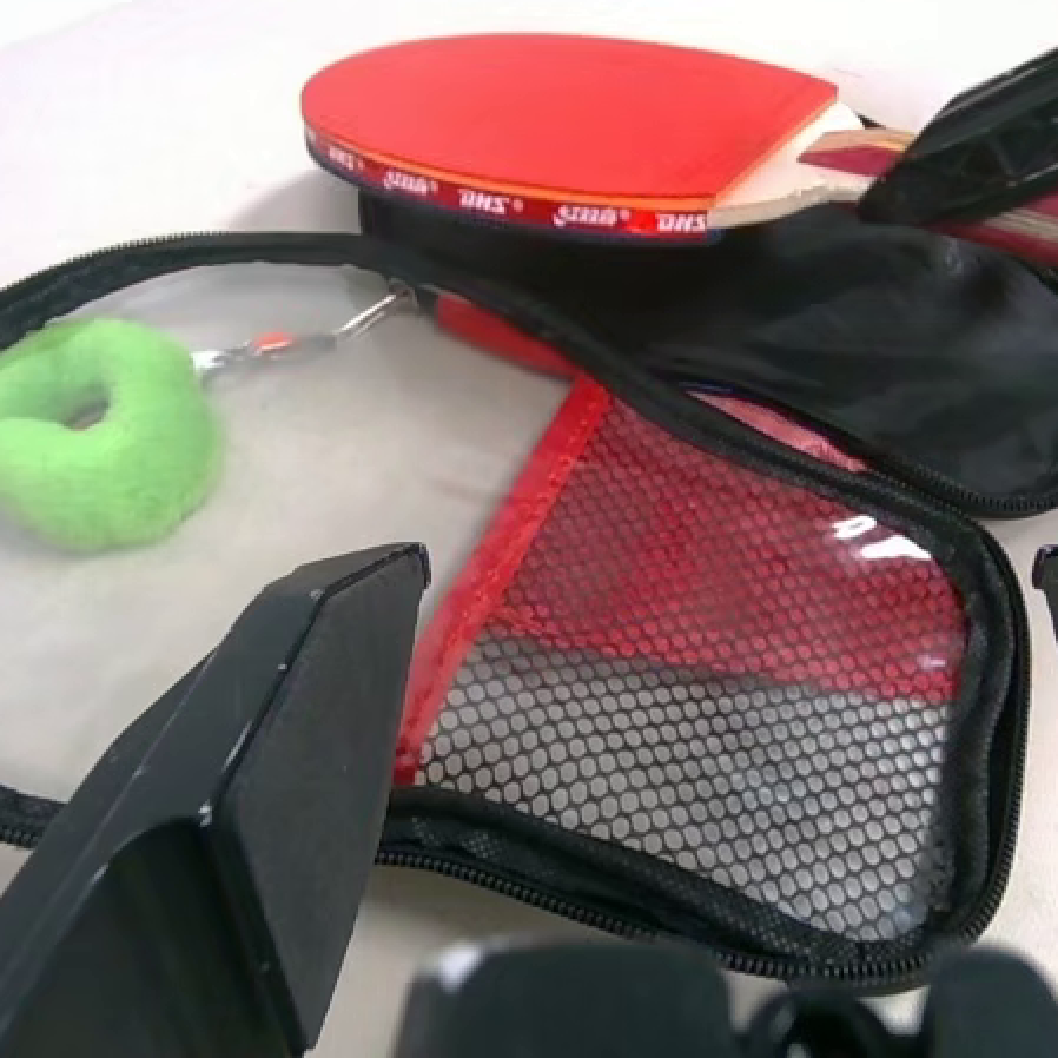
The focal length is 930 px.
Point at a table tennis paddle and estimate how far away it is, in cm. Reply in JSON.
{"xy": [757, 140], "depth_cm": 24.9}
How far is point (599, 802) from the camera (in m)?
0.141
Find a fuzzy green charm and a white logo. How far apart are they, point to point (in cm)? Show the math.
Fuzzy green charm: pixel (118, 481), depth ≈ 18.0 cm
White logo: pixel (672, 222), depth ≈ 22.0 cm
Difference in the image plane ≈ 12.5 cm
Depth difference = 22.0 − 18.0 = 4.0 cm
Distance = √(difference in the image plane² + depth difference²) = √(12.5² + 4.0²) = 13.1 cm
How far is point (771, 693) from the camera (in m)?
0.165
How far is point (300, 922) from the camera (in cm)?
6.7
